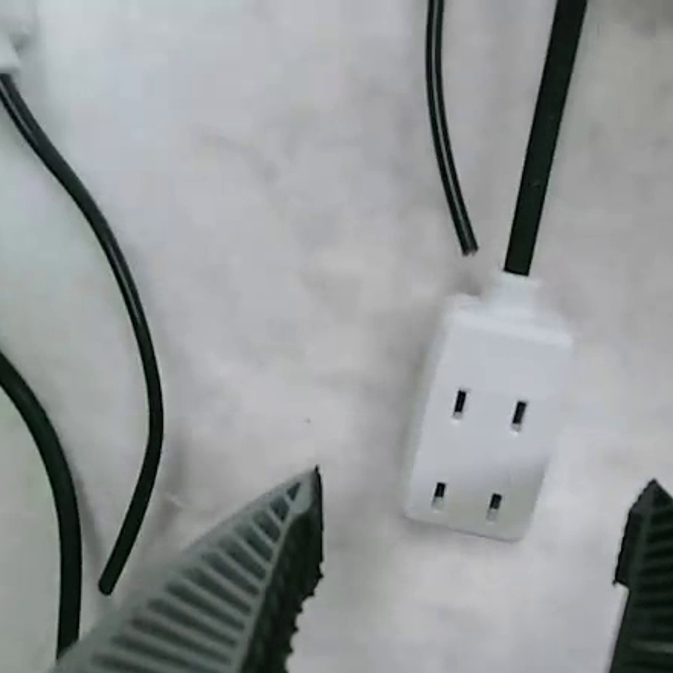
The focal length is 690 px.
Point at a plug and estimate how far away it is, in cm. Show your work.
Location: (496, 374)
Edges: (462, 529), (521, 276)
Span in the image = √((521 - 462)² + (529 - 276)²) = 260 px
Actual span ≈ 5.7 cm
Distance = focal length × actual span / span in the image = 690 × 5.7 / 260 = 15.1 cm
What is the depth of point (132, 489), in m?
0.182
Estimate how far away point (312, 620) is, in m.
0.186
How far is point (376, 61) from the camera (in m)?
0.144
